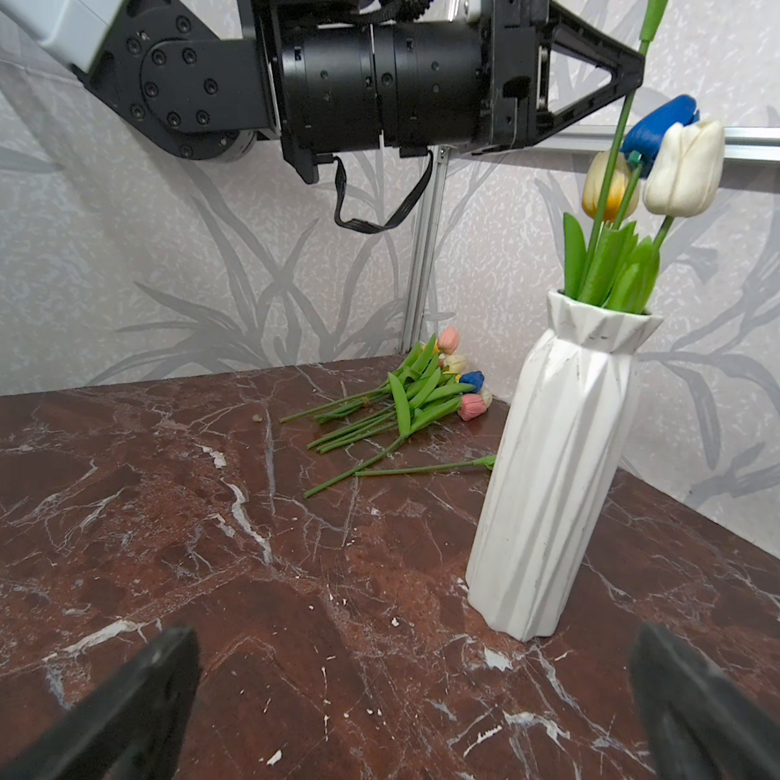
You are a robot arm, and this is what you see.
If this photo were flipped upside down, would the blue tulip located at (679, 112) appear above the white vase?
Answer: No
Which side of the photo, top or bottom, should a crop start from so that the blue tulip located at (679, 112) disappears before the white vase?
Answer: Top
